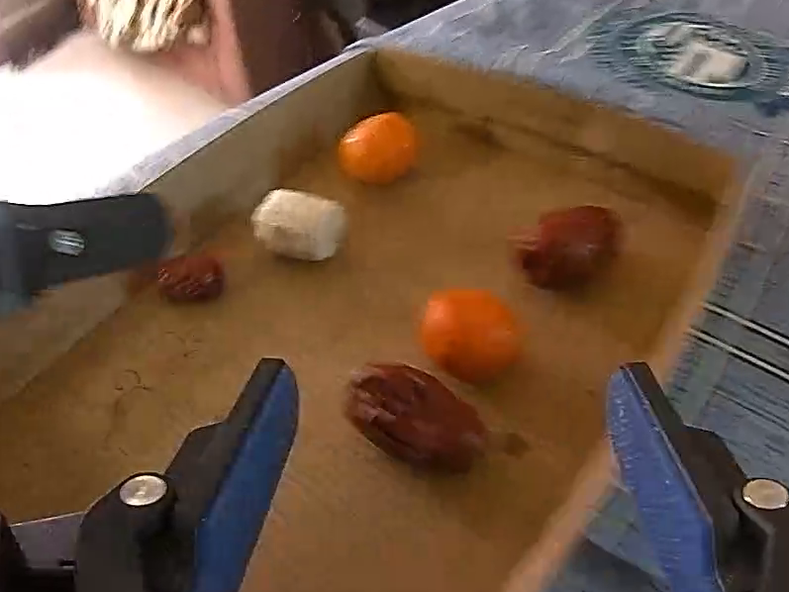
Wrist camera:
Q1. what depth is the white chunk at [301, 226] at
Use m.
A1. About 0.233 m.

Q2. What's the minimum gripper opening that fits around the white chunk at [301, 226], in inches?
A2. My estimate is 1.1 in.

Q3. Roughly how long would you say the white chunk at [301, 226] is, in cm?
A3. Approximately 4.0 cm.

